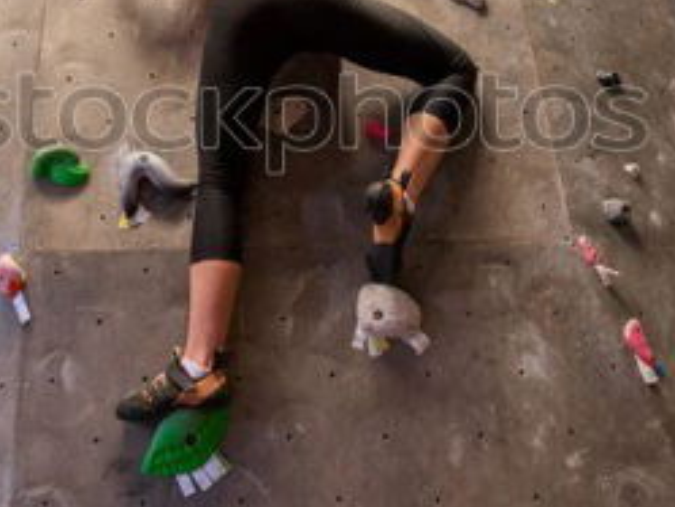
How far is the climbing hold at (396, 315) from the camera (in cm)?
261.3
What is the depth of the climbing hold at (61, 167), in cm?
288.1
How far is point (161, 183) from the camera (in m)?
2.811
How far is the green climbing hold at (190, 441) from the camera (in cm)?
250.6
